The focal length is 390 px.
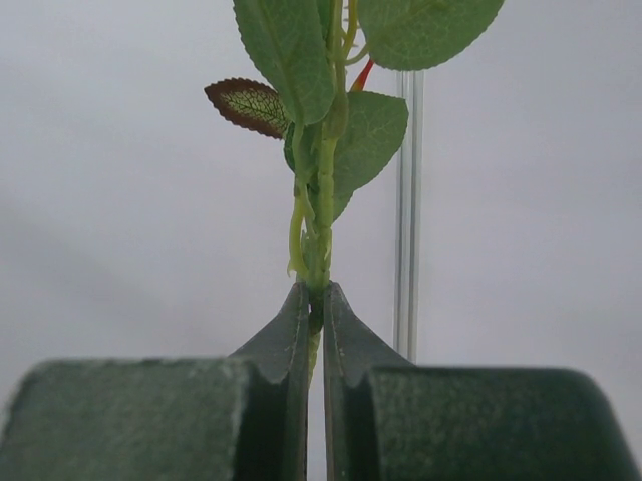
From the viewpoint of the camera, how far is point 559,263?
1.476 feet

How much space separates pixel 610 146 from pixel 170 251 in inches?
20.39

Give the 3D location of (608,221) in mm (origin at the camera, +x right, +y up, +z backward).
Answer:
(298, 21, -407)

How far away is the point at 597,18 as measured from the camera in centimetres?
41.4

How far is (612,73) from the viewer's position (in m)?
0.402

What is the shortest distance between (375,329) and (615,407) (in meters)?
0.328

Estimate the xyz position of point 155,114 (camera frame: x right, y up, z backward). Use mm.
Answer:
(-213, 164, -502)

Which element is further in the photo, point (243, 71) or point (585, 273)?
point (243, 71)

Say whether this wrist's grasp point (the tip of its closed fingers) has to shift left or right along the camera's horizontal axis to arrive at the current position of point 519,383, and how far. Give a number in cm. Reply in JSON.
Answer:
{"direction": "right", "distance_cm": 1.8}

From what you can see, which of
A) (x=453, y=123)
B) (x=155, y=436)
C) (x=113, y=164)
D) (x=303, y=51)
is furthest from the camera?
(x=453, y=123)

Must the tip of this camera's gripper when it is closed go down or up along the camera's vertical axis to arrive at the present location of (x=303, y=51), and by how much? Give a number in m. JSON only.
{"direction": "up", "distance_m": 0.062}

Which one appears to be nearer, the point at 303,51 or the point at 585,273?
the point at 303,51

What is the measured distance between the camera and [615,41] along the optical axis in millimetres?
399

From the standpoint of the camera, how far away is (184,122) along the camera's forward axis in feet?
1.697

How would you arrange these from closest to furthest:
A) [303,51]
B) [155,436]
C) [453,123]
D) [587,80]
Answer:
[155,436] → [303,51] → [587,80] → [453,123]

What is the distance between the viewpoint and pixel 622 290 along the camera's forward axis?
0.392 meters

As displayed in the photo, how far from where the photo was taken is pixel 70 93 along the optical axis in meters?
0.463

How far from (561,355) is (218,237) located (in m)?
0.440

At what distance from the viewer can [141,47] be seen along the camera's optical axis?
0.492m

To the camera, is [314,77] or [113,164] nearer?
[314,77]

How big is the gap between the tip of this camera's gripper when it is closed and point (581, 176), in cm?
41.0

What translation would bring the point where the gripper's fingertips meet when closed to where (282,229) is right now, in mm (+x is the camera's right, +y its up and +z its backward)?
(-57, 36, -423)

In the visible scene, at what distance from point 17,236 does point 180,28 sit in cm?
32.4

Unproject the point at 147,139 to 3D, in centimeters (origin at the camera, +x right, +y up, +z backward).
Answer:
(-22.2, 13.1, -50.0)

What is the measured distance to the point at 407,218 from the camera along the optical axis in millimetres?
654

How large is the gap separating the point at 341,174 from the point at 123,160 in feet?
1.491

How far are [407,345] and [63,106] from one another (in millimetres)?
591
